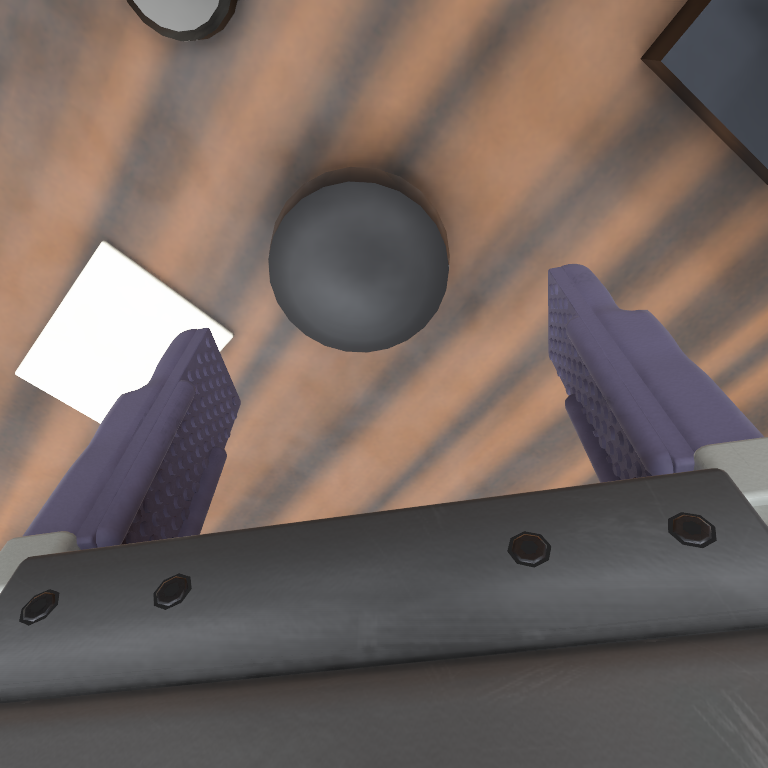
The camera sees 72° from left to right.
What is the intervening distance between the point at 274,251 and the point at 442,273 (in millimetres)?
70

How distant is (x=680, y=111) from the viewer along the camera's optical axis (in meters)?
0.212

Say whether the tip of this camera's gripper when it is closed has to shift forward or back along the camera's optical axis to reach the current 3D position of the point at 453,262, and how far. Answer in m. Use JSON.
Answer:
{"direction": "forward", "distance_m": 0.094}

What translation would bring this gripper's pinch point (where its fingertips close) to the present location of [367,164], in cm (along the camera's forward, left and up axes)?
(7.0, 0.6, 8.1)

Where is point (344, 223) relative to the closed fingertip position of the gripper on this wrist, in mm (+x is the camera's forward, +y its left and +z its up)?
(49, 15, 49)

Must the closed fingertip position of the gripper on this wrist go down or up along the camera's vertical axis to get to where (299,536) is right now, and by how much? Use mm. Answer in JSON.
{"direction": "down", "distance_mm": 32}

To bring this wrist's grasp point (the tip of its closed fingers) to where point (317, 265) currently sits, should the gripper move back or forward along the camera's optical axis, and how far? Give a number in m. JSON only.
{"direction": "forward", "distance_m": 0.058}

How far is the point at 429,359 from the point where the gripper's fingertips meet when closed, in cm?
12.7

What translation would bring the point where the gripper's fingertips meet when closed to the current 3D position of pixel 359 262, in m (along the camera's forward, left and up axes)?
(0.058, 0.009, 0.036)

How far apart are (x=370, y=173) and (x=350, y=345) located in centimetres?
7.2

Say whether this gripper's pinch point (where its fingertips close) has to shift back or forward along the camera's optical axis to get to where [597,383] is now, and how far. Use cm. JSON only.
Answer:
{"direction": "back", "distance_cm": 5.1}

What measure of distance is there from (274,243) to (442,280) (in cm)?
7.1

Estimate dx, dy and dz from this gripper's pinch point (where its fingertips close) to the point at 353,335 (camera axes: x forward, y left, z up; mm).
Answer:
(76, 13, 9)

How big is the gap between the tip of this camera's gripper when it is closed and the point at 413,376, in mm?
132

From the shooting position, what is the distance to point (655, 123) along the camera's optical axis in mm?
214

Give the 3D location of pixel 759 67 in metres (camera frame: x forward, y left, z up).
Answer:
(0.188, -0.135, 0.114)

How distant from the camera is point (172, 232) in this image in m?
0.239

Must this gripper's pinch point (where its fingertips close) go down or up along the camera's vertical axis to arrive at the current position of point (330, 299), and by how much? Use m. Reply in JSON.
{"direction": "up", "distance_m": 0.023}

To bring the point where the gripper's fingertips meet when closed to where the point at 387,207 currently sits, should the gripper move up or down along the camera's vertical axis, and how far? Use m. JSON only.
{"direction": "up", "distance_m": 0.055}

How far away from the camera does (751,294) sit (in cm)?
25.7
